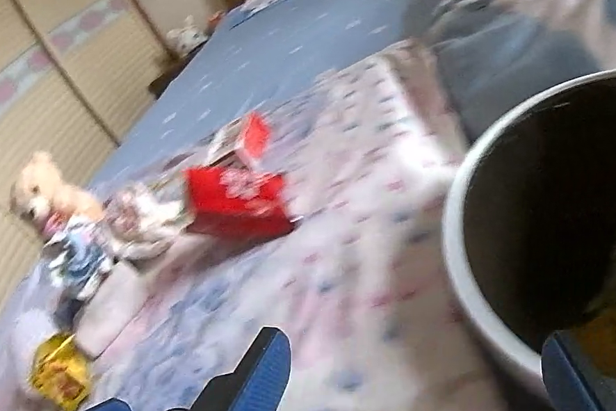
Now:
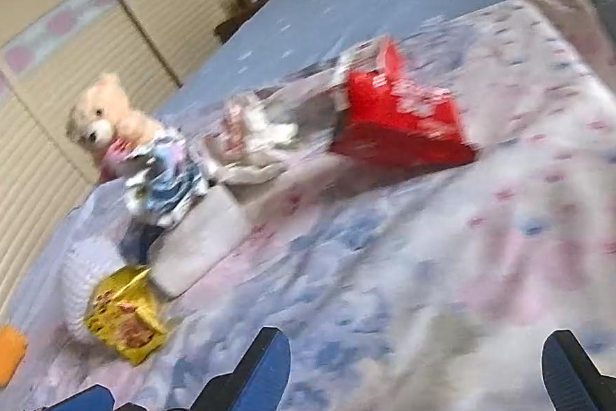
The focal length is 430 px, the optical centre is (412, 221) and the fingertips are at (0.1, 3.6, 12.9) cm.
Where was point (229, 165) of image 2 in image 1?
[128, 243]
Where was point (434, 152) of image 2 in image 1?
[261, 227]
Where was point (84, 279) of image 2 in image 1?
[26, 346]
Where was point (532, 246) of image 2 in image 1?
[321, 303]
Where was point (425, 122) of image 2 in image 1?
[251, 202]
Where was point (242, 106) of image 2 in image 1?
[131, 193]
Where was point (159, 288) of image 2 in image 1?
[83, 350]
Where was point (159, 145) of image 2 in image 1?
[72, 231]
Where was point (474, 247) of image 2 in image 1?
[283, 305]
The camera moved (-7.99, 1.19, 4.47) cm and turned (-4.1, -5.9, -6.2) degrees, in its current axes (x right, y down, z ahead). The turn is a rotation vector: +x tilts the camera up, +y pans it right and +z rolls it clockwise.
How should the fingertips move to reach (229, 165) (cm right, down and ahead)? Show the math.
Match in image 1: (128, 243)
Lens distortion: too large to triangulate
Depth ~ 29.8 cm
Right of the camera ~ -13.7 cm
Down from the camera ~ -4.2 cm
Offset = (right, down, depth) - fingertips = (-13.7, -4.2, 29.8) - (0.1, 3.6, 12.9) = (-13.8, -7.8, 16.9) cm
Between the fingers? no
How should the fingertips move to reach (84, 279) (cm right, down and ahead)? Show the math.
Match in image 1: (26, 346)
Lens distortion: too large to triangulate
Depth ~ 24.2 cm
Right of the camera ~ -23.8 cm
Down from the camera ~ 4.2 cm
Offset = (right, down, depth) - fingertips = (-23.8, 4.2, 24.2) - (0.1, 3.6, 12.9) = (-23.9, 0.6, 11.3) cm
Between the fingers? no
